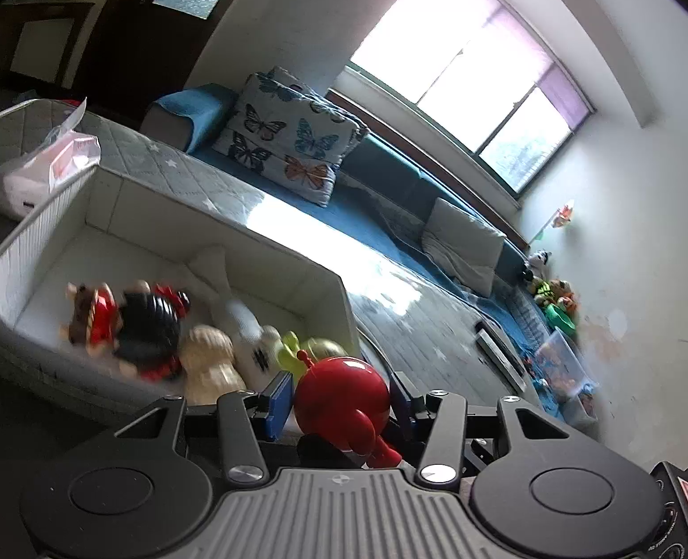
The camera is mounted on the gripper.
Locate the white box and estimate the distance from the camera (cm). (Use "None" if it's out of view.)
x=184, y=218, 27.9 cm
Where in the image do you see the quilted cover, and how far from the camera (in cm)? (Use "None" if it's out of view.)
x=429, y=325, 54.7 cm
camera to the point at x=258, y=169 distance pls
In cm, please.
Close to 138.4 cm.
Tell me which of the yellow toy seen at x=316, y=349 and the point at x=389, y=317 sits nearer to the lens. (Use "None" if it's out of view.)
The yellow toy seen at x=316, y=349 sits closer.
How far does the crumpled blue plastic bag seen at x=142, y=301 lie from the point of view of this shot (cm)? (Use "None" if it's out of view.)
None
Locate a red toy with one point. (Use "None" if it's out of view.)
x=340, y=387
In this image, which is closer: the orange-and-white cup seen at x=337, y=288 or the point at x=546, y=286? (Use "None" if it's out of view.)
None
